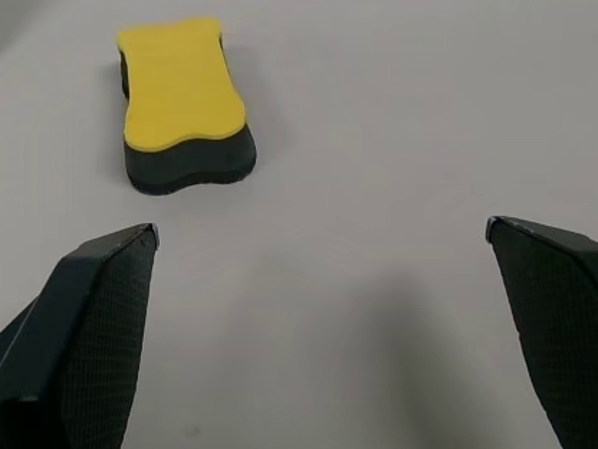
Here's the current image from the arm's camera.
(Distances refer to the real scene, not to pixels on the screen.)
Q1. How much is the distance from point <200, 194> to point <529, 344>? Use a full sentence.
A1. The vector from point <200, 194> to point <529, 344> has a length of 3.9 in.

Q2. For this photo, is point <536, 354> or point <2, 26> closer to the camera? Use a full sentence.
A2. Of point <536, 354> and point <2, 26>, nearest the camera position is point <536, 354>.

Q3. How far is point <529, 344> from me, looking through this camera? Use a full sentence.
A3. The distance from the camera to point <529, 344> is 3.6 in.

